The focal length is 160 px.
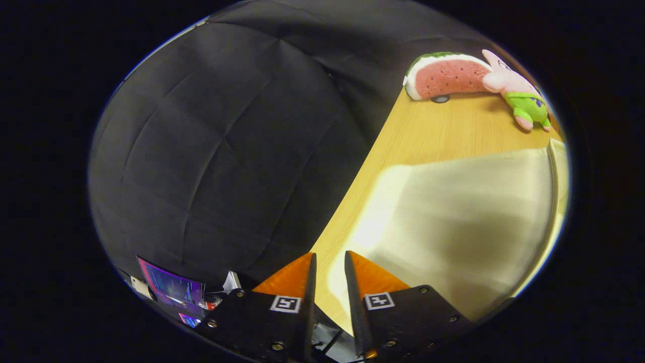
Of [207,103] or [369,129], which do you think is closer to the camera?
[207,103]

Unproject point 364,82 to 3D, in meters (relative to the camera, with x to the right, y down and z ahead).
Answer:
(0.168, -0.559, 0.603)

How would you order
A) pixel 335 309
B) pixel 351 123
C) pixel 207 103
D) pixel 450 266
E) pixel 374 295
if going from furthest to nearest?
pixel 351 123
pixel 207 103
pixel 335 309
pixel 450 266
pixel 374 295

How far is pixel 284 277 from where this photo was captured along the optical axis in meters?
0.095

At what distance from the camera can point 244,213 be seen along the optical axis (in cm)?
60.3

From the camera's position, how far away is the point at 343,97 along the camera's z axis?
70.8 centimetres

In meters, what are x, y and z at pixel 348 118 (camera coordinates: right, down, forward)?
(0.106, -0.396, 0.754)

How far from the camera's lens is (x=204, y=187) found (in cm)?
50.2

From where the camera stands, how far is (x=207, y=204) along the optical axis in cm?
51.6

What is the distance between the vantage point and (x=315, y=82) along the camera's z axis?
61.3 cm

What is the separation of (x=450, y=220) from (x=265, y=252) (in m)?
0.726

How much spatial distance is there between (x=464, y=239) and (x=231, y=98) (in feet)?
2.705

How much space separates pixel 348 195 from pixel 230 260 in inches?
25.53

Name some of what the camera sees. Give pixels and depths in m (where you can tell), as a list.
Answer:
- storage box lid (463, 217): 0.193 m
- lit screen (171, 288)
- dark cloth wall (226, 141): 0.516 m
- wooden table (429, 130): 0.312 m
- watermelon-slice plush (445, 75)

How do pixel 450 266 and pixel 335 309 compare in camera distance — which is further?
pixel 335 309

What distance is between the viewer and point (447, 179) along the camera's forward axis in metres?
0.240

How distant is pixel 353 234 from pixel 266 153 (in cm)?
48.5

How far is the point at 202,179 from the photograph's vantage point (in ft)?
1.614
